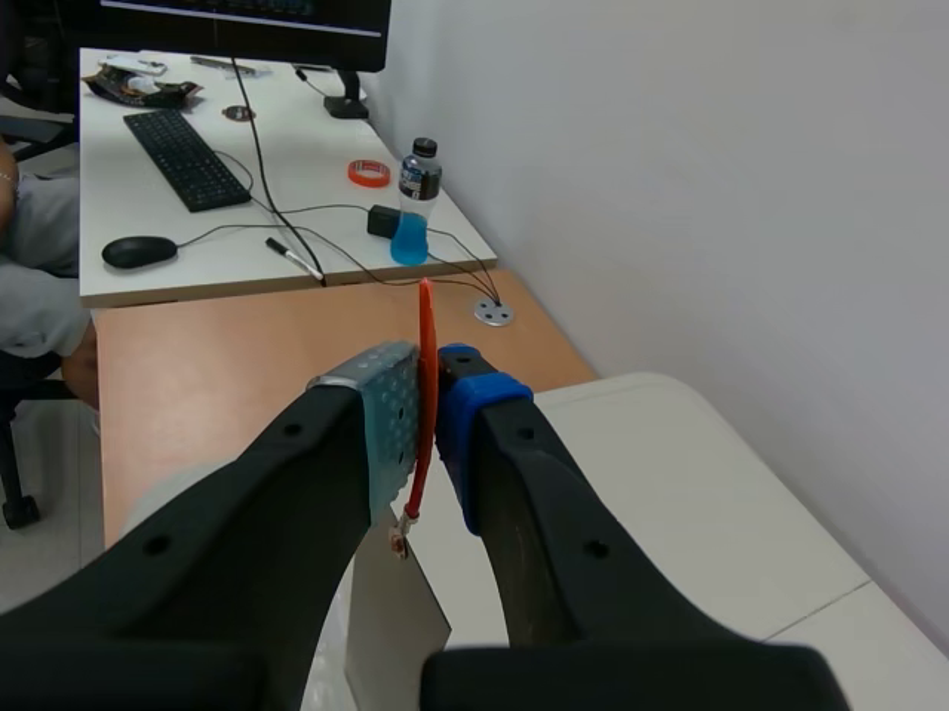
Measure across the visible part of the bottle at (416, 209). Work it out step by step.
True span ≈ 22.8 cm
Edges: (409, 265), (426, 138)
Span in the image = √((426 − 409)² + (265 − 138)²) = 128 px
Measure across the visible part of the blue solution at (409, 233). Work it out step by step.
True span ≈ 9.3 cm
Edges: (409, 212), (409, 264)
Span in the image = 264 − 212 = 52 px
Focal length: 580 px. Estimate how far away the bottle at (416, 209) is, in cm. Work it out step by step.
Distance = focal length × true span / span in the image = 580 × 22.8 / 128 = 103.3 cm
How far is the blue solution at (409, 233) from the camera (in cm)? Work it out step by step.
Distance = focal length × true span / span in the image = 580 × 9.3 / 52 = 103.7 cm
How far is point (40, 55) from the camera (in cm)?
188.2
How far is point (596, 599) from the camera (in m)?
0.058
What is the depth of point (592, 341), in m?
0.954
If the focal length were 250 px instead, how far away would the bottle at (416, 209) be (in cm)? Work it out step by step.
Distance = focal length × true span / span in the image = 250 × 22.8 / 128 = 44.5 cm
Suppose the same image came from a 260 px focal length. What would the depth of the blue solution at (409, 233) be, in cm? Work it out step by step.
Distance = focal length × true span / span in the image = 260 × 9.3 / 52 = 46.5 cm
